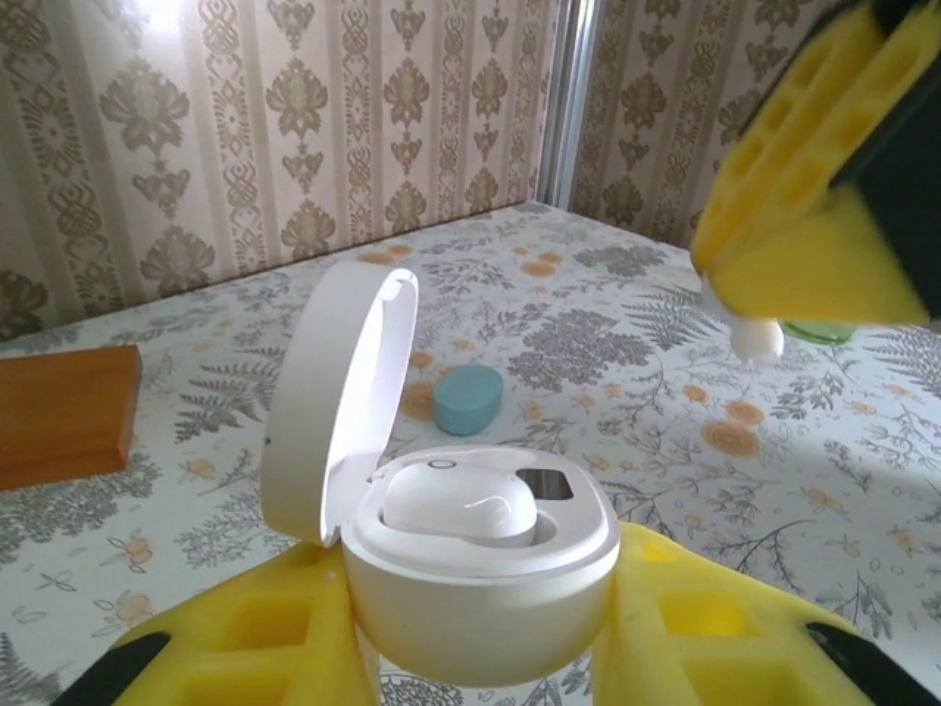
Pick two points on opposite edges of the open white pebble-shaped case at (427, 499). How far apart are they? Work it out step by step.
Actual size: about 5.1 cm
Endpoints: (291, 344), (569, 660)
Size in the image = sqrt((569 - 291)^2 + (660 - 344)^2) = 421 px
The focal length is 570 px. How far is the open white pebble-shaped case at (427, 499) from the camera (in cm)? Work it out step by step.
Distance = focal length * actual size / size in the image = 570 * 5.1 / 421 = 6.9 cm
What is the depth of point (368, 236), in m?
0.691
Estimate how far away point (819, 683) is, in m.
0.052
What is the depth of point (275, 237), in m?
0.600
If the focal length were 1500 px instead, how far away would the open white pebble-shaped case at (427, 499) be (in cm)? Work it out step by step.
Distance = focal length * actual size / size in the image = 1500 * 5.1 / 421 = 18.2 cm
